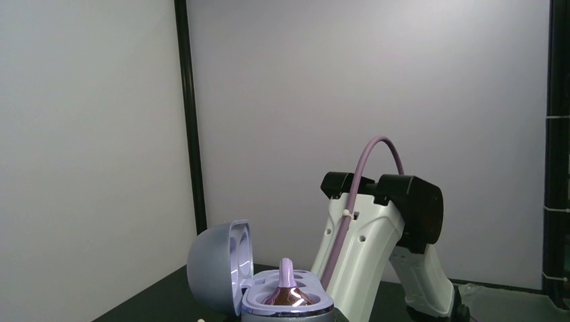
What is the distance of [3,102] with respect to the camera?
0.569m

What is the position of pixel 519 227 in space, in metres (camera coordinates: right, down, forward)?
(0.562, 0.156, 0.699)

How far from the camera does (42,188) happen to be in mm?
628

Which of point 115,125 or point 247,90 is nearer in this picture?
point 115,125

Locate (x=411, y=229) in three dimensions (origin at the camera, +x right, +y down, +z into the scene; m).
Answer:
(0.127, 0.067, 0.297)

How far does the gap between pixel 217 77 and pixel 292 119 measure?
31.0cm

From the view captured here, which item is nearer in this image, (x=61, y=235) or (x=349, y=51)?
(x=61, y=235)

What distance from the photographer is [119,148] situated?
0.796 metres

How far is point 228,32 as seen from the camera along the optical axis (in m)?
0.952

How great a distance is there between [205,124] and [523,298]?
1.018 meters

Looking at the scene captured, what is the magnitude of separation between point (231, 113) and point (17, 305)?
27.70 inches

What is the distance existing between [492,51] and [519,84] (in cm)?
9.7

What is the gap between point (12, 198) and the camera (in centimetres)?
58.1

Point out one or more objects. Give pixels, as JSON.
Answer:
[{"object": "lid", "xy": [218, 268]}]

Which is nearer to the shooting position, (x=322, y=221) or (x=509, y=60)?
(x=509, y=60)

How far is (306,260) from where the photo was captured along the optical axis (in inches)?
36.68

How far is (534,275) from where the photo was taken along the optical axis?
0.698m

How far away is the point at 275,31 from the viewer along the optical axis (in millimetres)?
888
